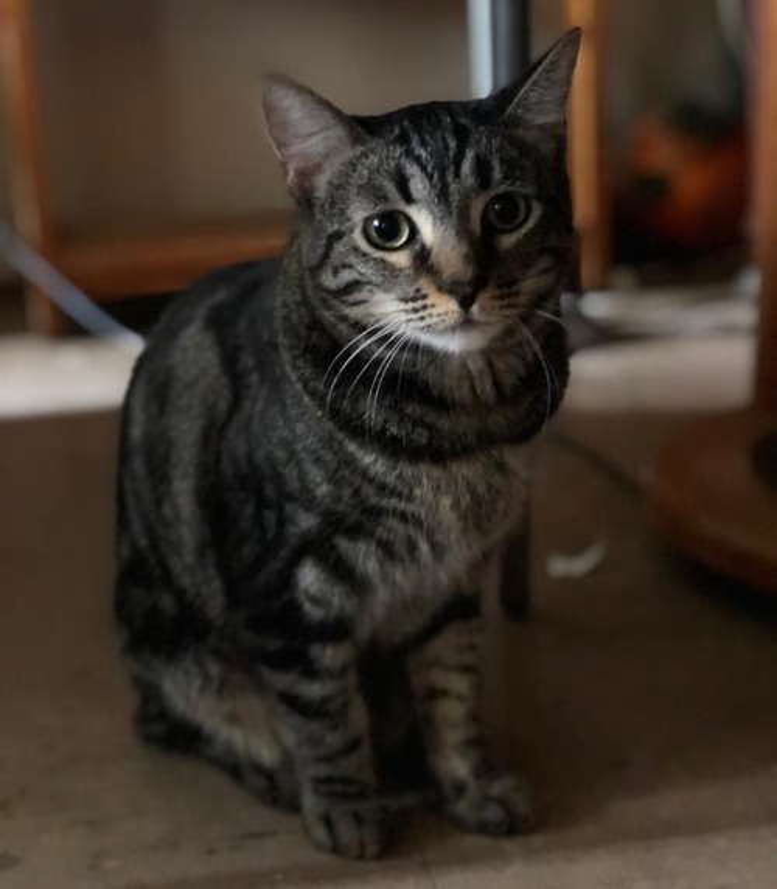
**Question:** Does the tabby cat @ (353, 460) measure less than 300 millimetres from side to side? Reply YES or NO.
**Answer:** YES

**Question:** At what distance from the camera does the tabby cat @ (353, 460) appear? Tell me briefly.
**Answer:** From the lens, the tabby cat @ (353, 460) is about 917 millimetres away.

